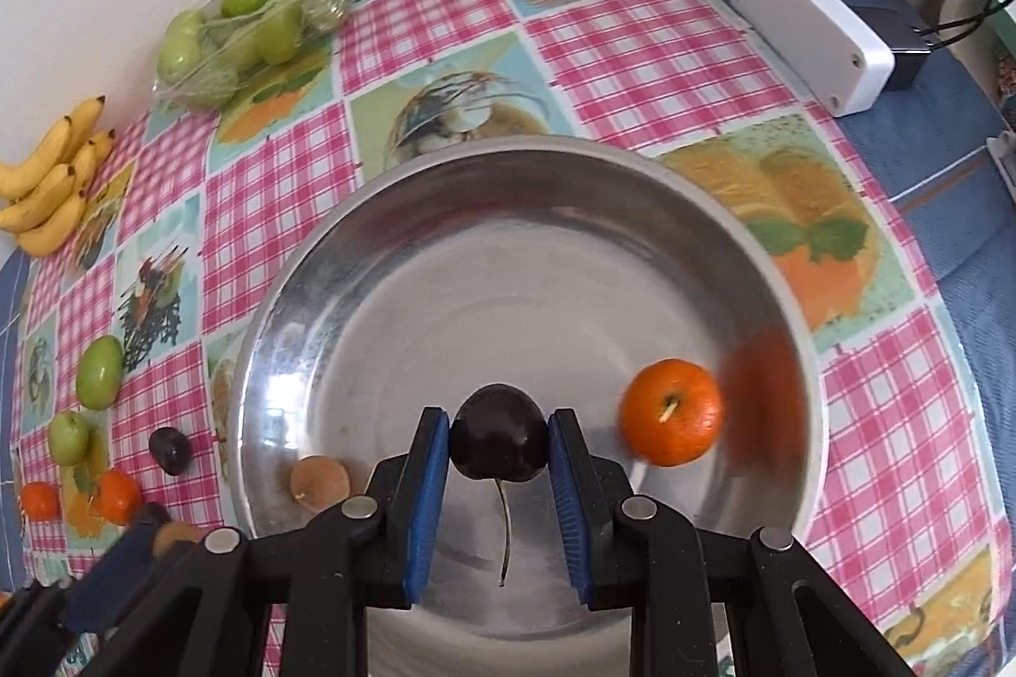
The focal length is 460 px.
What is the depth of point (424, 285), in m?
0.208
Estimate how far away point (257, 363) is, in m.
0.185
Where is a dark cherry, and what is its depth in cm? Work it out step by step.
Pixel: (499, 432)
Endpoints: (496, 479), (503, 384)
Size in pixels = sqrt((503 - 496)**2 + (479 - 384)**2) = 95 px
Physical size ~ 2.6 cm
Distance = focal length * physical size / size in pixels = 460 * 2.6 / 95 = 12.6 cm
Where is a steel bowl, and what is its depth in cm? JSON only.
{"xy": [549, 267], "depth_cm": 19.6}
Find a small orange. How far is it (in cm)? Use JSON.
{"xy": [672, 412], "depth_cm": 13.8}
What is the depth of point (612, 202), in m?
0.182
